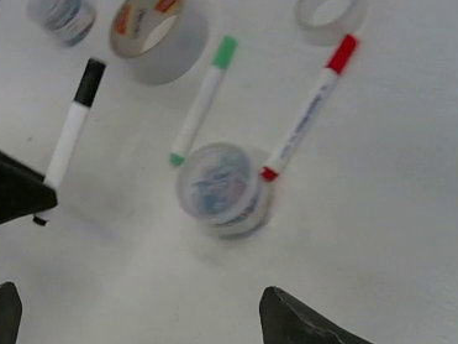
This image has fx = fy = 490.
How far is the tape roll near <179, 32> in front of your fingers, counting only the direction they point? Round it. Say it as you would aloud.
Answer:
thirty-three centimetres
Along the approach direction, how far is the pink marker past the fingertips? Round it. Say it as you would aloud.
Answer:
twenty-four centimetres
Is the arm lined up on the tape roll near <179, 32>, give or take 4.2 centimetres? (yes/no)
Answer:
no
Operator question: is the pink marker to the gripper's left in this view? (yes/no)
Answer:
no
